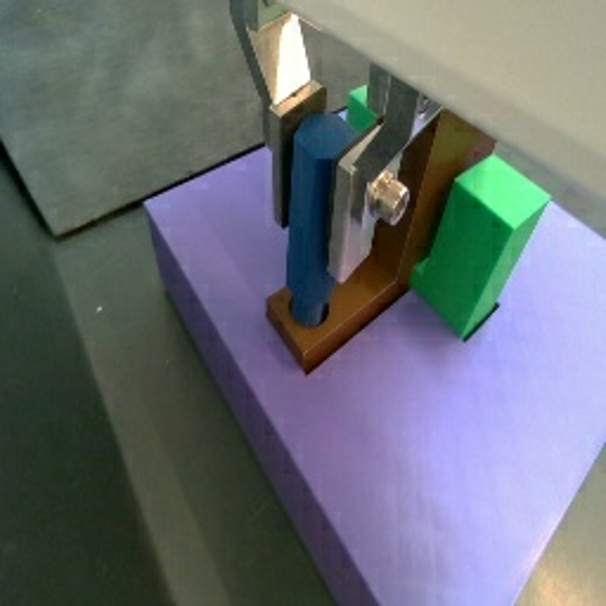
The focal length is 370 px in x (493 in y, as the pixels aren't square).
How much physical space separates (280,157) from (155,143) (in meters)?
0.216

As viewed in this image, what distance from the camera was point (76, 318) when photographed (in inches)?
9.70

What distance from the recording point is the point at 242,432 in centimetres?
21.2

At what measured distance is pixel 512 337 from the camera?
189 mm

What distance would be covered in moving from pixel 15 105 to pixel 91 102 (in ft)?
0.159

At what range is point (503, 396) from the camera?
0.559 feet

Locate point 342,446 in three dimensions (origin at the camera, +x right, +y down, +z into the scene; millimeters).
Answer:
(19, 44, 154)

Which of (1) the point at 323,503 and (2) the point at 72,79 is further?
(2) the point at 72,79

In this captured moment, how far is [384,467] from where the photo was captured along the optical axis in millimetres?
150

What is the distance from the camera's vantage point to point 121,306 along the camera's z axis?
25.4cm

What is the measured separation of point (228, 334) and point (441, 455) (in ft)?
0.339

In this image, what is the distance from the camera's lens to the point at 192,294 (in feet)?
0.649

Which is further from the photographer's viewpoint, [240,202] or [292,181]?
[240,202]

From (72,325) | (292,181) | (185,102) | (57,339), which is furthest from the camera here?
(185,102)

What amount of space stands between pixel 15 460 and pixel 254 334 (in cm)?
11.8

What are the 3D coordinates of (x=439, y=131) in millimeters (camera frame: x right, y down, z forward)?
(55, -50, 142)

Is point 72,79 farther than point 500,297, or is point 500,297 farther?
point 72,79

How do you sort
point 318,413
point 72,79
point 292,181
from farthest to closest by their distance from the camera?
point 72,79 > point 318,413 > point 292,181

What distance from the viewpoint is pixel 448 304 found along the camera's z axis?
0.186m

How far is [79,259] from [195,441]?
0.490 feet

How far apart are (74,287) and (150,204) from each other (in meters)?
0.084

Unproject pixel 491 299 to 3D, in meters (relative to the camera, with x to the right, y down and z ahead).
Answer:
(0.098, -0.002, 0.185)

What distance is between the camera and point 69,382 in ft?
0.661
